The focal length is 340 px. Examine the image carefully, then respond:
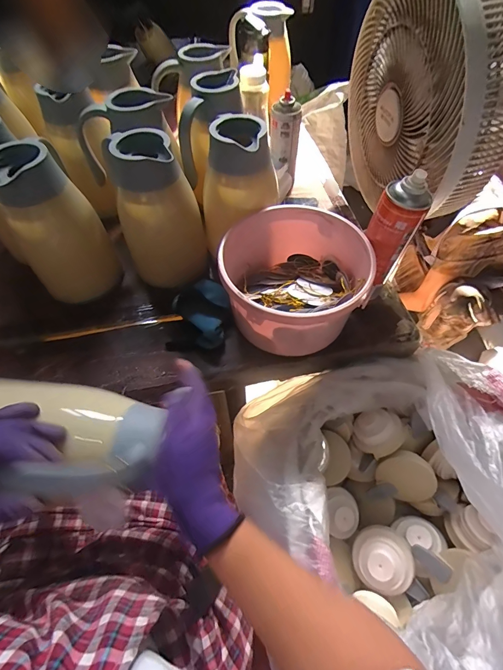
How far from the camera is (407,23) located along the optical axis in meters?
0.474

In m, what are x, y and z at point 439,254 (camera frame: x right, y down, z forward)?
(0.591, -0.252, 1.058)

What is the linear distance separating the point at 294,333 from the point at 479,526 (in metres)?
0.383

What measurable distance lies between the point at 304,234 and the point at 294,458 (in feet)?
1.179

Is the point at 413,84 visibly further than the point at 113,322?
No

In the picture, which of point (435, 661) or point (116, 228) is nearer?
point (435, 661)

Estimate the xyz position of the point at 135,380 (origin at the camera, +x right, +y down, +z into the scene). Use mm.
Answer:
(-183, 72, 533)

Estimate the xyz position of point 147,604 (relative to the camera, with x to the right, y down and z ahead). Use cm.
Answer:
(-8.7, 22.7, 28.3)

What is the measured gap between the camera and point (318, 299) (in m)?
0.516

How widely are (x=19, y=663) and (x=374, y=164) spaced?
0.793 metres

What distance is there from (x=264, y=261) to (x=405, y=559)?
50.8 cm

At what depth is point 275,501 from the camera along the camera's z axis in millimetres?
437

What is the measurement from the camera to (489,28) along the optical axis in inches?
15.61

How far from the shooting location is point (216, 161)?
1.646ft

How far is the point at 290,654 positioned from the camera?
0.876 ft

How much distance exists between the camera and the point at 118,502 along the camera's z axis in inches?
12.20

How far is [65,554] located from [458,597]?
52.9cm

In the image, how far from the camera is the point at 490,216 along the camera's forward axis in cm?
97.6

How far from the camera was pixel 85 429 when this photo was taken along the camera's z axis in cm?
37.9

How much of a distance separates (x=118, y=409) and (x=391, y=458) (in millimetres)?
417

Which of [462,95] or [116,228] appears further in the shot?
[116,228]

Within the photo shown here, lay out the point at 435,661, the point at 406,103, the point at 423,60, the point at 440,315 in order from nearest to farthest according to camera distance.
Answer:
the point at 435,661 → the point at 423,60 → the point at 406,103 → the point at 440,315

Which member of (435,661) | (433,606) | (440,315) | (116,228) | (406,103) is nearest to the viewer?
(435,661)
